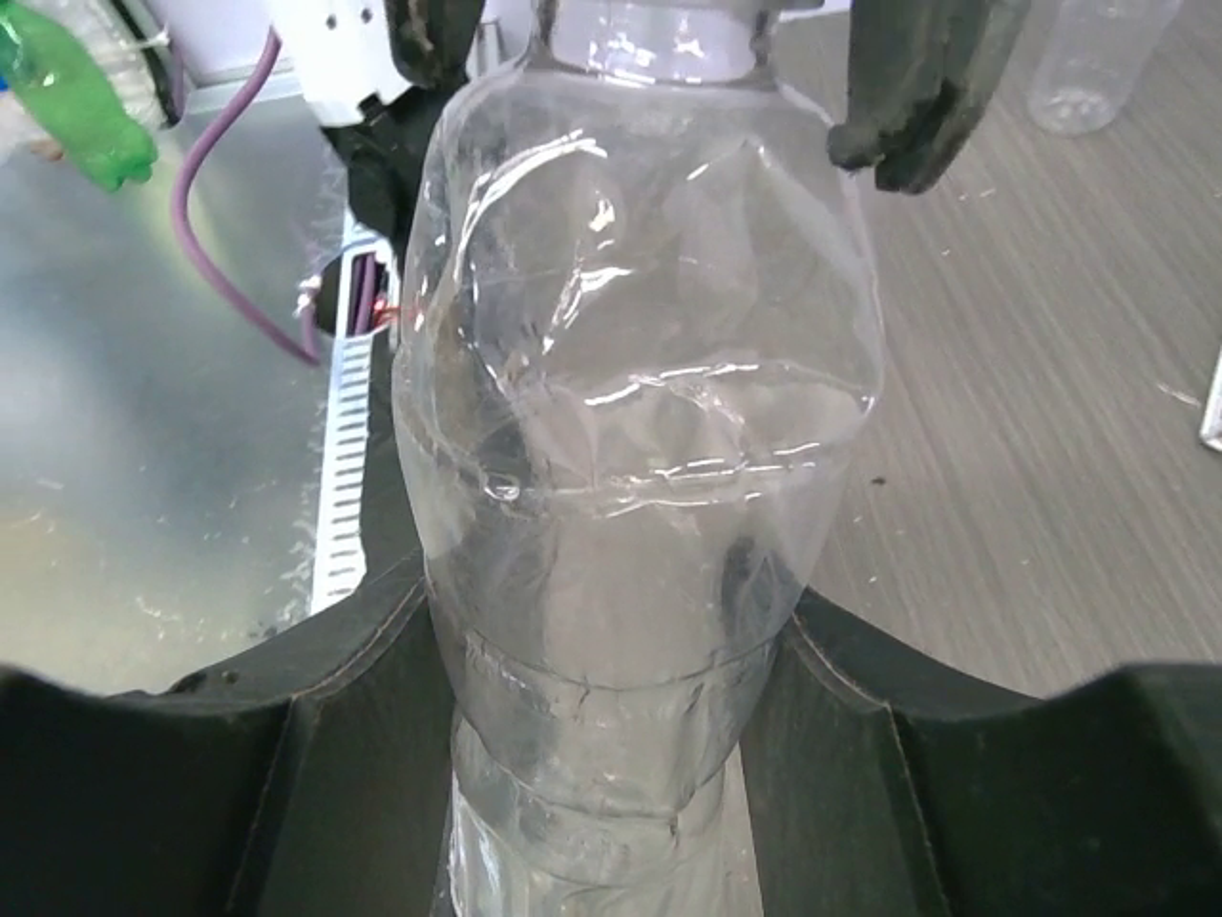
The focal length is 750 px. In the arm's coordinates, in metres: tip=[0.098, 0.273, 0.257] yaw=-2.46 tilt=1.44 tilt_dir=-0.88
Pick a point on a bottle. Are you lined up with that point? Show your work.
Bottle: at (638, 358)
Where the gripper would land, going straight down: (599, 548)
Error right in the image ~ 0.013 m
Error up in the image ~ -0.014 m (measured in the arm's xy plane; from this camera angle, the point appears above the landing spot)
Image right, in the arm's axes = (cos(yaw), sin(yaw)) = (cos(-2.46), sin(-2.46)) = (-0.777, -0.630)
Image up, in the arm's axes = (-sin(yaw), cos(yaw)) = (0.630, -0.777)
Move = error right * image right + error up * image up = 0.013 * (-0.777, -0.630) + (-0.014) * (0.630, -0.777) = (-0.019, 0.003) m
New position = tip + move = (0.098, 0.273) + (-0.019, 0.003) = (0.079, 0.276) m
Distance to move = sqrt((-0.019)**2 + 0.003**2) = 0.019 m
Lined up (within 0.02 m)? 0.019 < 0.02, so yes
